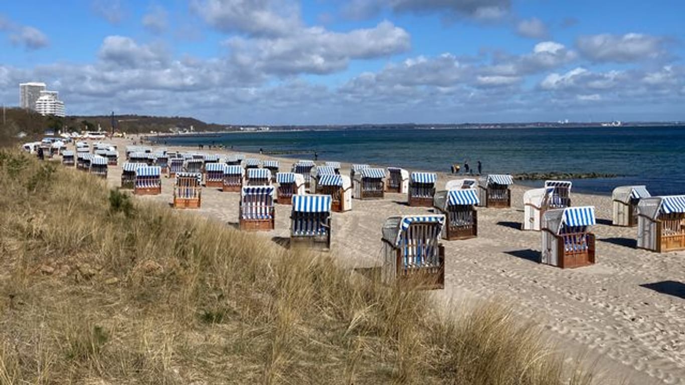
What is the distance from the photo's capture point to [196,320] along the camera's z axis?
5336 millimetres

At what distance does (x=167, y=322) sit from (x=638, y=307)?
6470 mm

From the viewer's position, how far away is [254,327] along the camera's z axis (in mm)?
5270

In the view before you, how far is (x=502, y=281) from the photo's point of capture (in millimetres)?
10148

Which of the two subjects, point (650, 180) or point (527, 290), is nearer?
point (527, 290)

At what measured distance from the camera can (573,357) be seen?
6.48 m

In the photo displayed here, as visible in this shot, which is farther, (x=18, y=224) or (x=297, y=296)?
(x=18, y=224)

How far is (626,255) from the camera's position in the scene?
12695 mm

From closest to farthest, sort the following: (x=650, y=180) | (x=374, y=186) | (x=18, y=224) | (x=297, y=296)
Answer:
1. (x=297, y=296)
2. (x=18, y=224)
3. (x=374, y=186)
4. (x=650, y=180)

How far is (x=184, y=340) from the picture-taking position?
4820 millimetres

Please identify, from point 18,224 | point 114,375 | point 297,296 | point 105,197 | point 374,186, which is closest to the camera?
point 114,375

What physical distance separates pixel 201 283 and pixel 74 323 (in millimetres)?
1767

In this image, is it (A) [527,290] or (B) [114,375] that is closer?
(B) [114,375]

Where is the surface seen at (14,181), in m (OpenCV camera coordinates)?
(-6.83, -0.24, 13.42)

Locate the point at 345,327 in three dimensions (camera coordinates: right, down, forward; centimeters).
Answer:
(2, 115, 551)

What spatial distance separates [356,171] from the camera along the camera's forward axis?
25297mm

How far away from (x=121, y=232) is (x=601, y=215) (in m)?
15.5

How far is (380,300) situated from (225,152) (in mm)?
74683

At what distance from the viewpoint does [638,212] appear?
44.8 ft

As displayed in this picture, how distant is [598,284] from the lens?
33.1ft

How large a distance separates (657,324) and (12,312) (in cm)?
704

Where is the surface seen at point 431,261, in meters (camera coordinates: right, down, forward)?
(1.31, 1.02, 9.51)

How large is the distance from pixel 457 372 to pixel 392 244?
4772 millimetres
